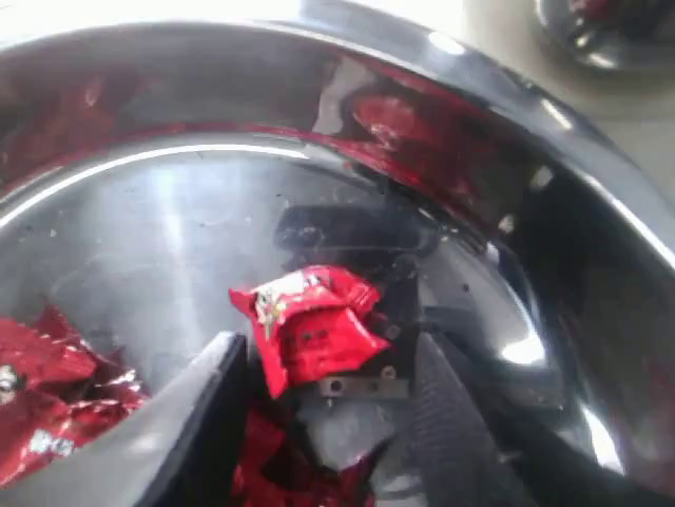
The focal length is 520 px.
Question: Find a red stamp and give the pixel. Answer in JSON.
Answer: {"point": null}

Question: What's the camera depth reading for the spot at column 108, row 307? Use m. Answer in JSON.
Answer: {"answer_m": 0.131}

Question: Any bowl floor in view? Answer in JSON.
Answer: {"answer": true}

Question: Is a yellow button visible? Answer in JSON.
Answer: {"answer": false}

